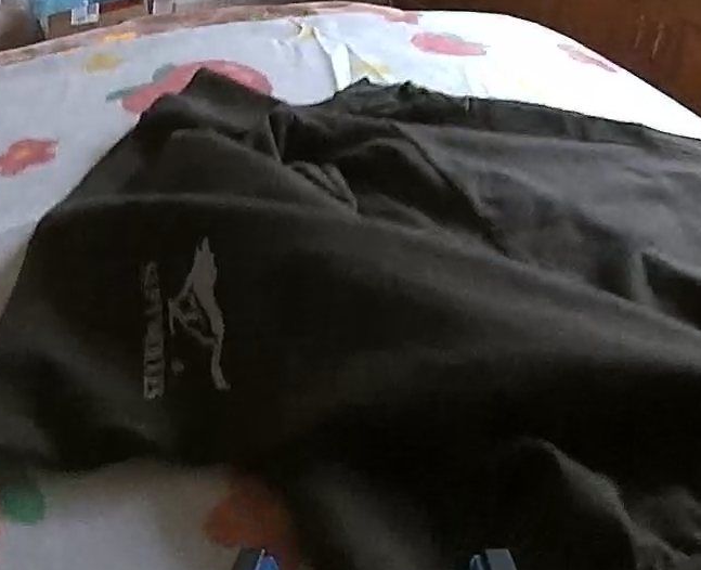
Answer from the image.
distance from camera to the spot at pixel (646,190)? In meters, please.
approx. 0.259 metres

I'd like the distance from the camera to the spot at pixel (618,20). In meters, please.
approx. 1.411 metres

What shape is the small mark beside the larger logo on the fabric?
It is a small round dot.

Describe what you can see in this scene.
A dark piece of clothing with a grey printed logo lies loosely spread out and wrinkled on a pale, colourfully patterned sheet. Brown wooden furniture is in the background, and the tips of a gripper show at the bottom edge.

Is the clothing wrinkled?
Yes, it has visible folds.

